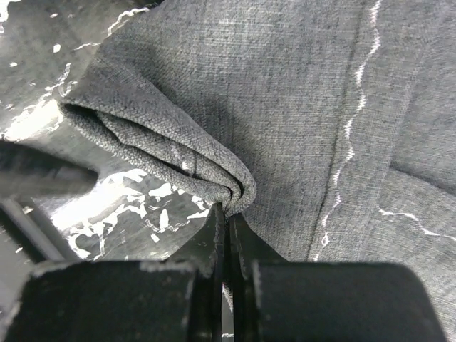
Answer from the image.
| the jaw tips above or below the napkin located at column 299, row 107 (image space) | below |
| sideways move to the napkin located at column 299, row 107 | right 3.3cm |
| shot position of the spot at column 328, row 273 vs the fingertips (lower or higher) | lower |
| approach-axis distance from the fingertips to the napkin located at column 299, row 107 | 2.4cm |
